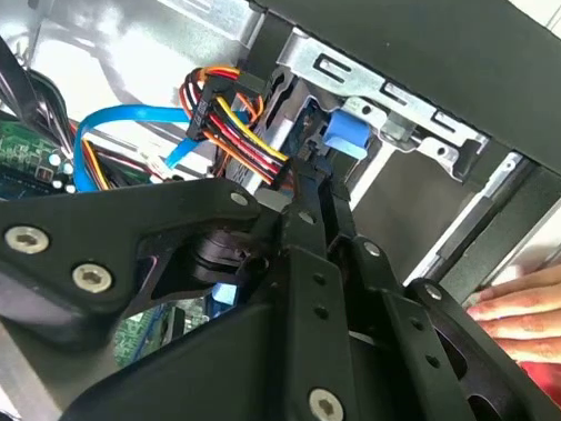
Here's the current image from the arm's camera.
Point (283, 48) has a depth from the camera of 5.4 inches.
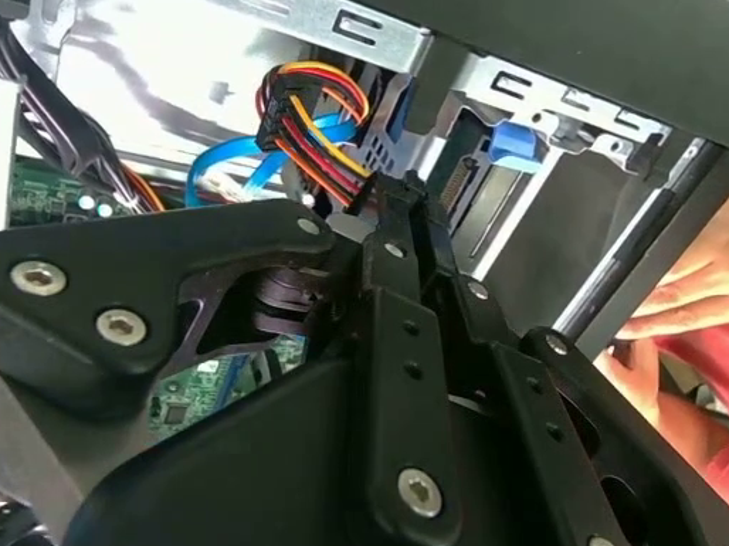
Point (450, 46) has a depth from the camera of 5.4 inches.
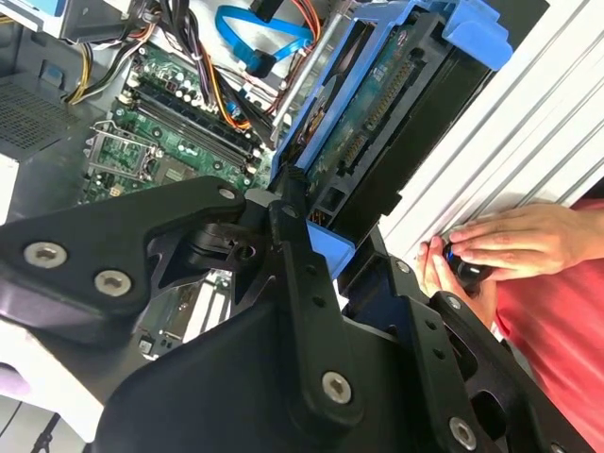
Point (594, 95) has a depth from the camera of 16.1 inches.
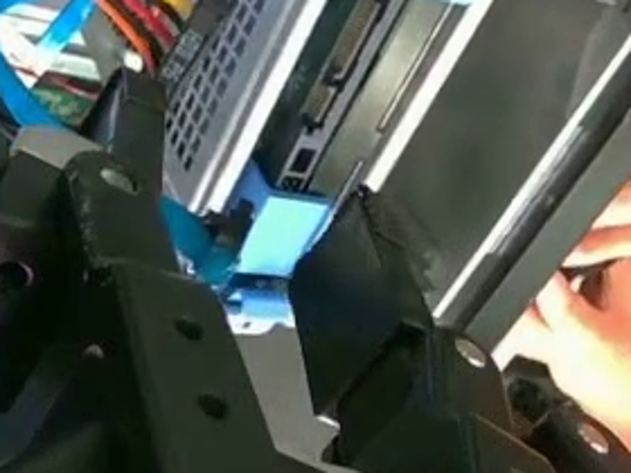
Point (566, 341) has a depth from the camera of 21.9 inches.
